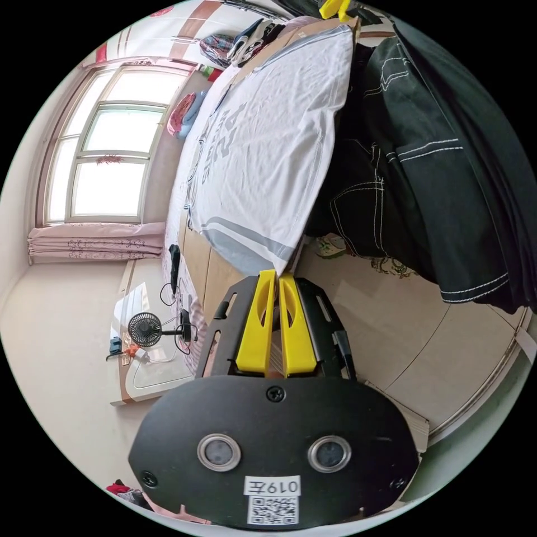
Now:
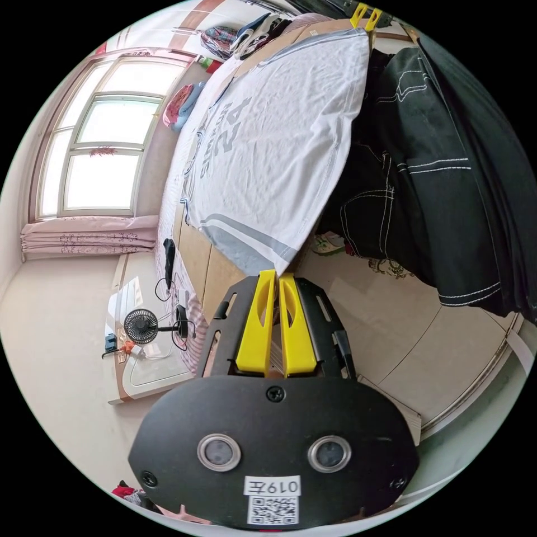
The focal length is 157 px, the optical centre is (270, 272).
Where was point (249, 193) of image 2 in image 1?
[243, 194]
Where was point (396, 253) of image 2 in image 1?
[393, 248]
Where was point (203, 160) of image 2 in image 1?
[204, 167]
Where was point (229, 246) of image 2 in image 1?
[226, 248]
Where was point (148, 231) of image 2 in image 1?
[155, 237]
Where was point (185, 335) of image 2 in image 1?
[189, 339]
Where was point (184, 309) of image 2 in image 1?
[188, 312]
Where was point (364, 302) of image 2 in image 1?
[370, 306]
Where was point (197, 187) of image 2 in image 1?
[199, 192]
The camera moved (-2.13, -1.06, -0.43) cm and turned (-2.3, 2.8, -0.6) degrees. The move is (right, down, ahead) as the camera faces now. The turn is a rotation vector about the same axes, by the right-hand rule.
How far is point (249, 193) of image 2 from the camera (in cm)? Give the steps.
In image 1: (243, 194)
Lens distortion: too large to triangulate
Depth ≈ 24.5 cm
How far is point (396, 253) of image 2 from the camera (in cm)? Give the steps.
In image 1: (393, 248)
Lens distortion: too large to triangulate
Depth ≈ 15.5 cm
